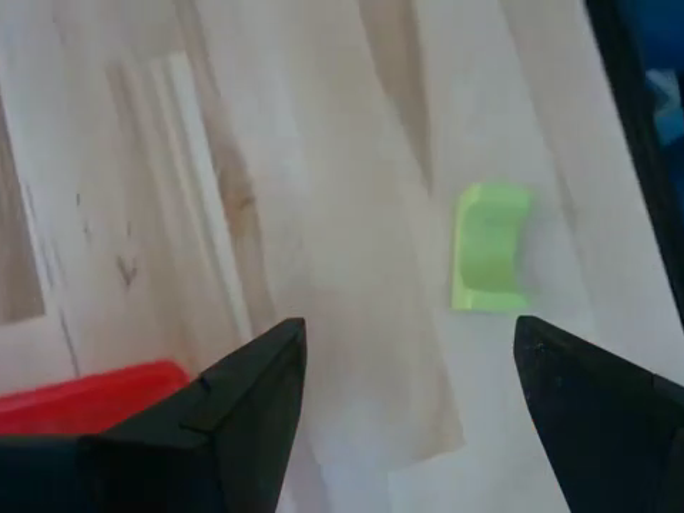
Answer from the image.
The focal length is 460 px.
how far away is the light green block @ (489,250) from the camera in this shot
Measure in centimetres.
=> 23.8 cm
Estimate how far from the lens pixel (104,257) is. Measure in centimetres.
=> 22.7 cm
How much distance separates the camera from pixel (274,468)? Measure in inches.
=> 3.2 in
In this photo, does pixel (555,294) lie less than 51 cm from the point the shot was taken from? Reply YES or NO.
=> YES
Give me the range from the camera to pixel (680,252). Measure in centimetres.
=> 25.1 cm
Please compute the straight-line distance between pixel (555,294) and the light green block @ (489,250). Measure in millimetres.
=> 46 mm
